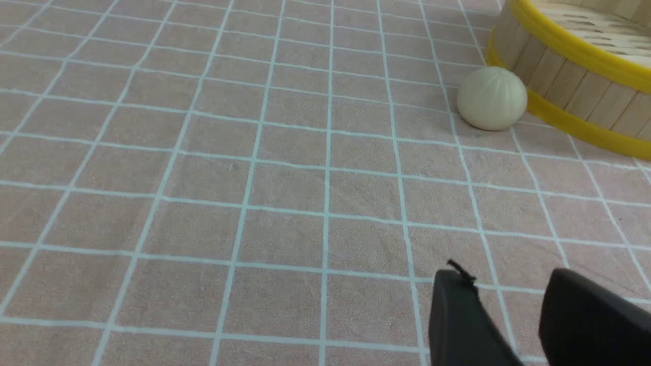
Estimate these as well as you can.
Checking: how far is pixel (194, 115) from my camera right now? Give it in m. Roughly 0.313 m.
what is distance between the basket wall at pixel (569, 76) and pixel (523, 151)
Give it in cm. Best guess: 6.8 cm.
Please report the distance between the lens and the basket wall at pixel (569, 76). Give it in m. 0.345 m, roughly.
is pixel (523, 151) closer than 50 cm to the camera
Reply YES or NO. YES
